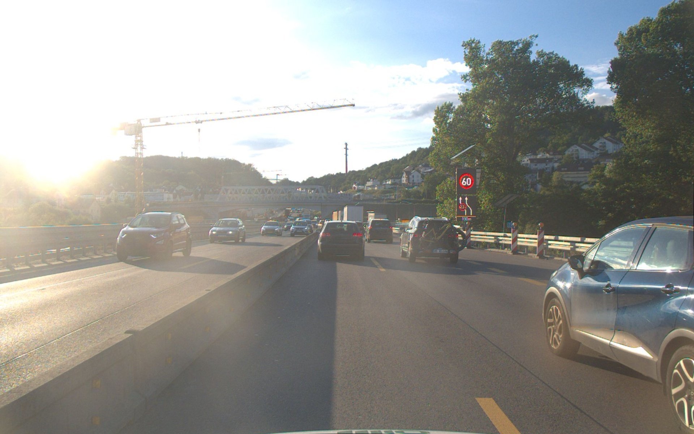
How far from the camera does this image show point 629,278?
5.26 meters

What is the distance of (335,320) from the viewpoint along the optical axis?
28.6 feet

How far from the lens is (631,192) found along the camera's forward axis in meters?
62.1

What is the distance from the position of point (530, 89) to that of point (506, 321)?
198ft

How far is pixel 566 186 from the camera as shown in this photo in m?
67.0

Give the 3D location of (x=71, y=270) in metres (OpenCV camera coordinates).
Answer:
(-7.78, 1.51, 16.15)

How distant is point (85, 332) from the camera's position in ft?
24.8

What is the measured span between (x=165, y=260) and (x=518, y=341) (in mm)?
14976

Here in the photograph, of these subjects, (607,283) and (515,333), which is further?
(515,333)

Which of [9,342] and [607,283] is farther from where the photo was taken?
[9,342]

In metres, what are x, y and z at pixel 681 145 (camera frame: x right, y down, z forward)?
(36.08, -7.05, 64.02)

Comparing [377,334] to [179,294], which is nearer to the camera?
[377,334]

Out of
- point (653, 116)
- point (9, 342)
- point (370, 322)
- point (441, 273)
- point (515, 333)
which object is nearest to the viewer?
point (9, 342)

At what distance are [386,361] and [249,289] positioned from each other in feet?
13.5

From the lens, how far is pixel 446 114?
76.9 m

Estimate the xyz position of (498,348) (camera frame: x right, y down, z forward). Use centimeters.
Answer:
(174, 154, 700)

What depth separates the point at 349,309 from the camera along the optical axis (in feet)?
32.7

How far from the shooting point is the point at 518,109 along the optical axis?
219 feet

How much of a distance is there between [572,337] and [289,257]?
1208 centimetres

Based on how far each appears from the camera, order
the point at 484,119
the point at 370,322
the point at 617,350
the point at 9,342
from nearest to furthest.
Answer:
the point at 617,350
the point at 9,342
the point at 370,322
the point at 484,119

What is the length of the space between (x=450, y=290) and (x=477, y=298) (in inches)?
48.0

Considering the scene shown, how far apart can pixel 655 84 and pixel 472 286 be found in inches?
2098

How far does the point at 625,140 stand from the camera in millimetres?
72209
